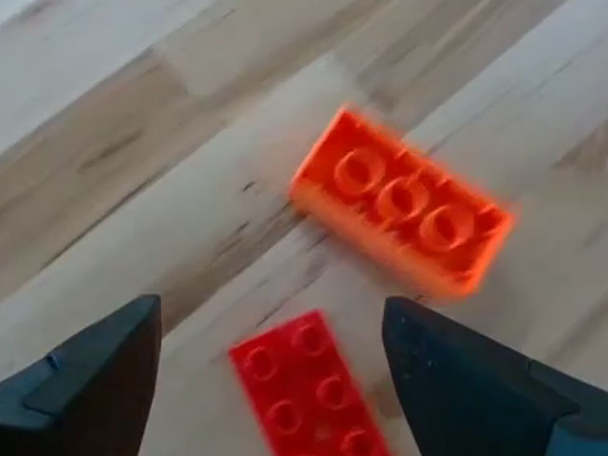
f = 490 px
Q: What's the distance from my viewpoint to the orange-red block at column 425, row 224 (cm)?
A: 15.0
Q: I need the approach-axis distance from the fingertips to the red block at column 325, row 440. (Unit: cm)
A: 1.2
Q: Vertical offset of the orange-red block at column 425, row 224 w.r.t. gripper axis, end-effector frame. (Unit: cm) Count down as positive.
A: -0.7
Q: Is the gripper to the left of the red block at column 325, row 440 in the image? Write 1 for yes and 0 for no.
A: 1
Q: In the gripper's frame of reference, is the red block at column 325, row 440 up or down from the jaws' axis, and how much (cm)? Count down as positive.
A: 4.5
Q: Lateral shift needed to align the end effector with the orange-red block at column 425, row 224 (cm)? Use signs: + is left.
A: -4.8
